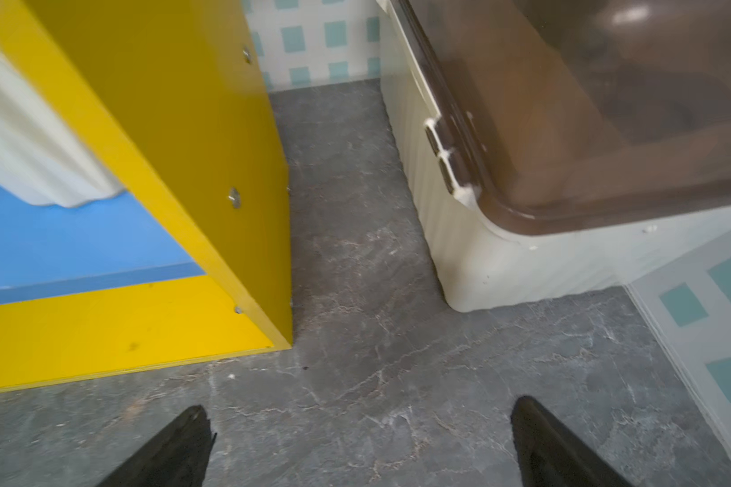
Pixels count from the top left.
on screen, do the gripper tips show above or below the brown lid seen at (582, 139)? Below
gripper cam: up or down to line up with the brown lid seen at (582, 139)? Up
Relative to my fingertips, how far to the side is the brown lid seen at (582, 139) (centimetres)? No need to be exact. Right: 8 cm
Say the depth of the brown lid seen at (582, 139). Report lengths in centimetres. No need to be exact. 11 cm
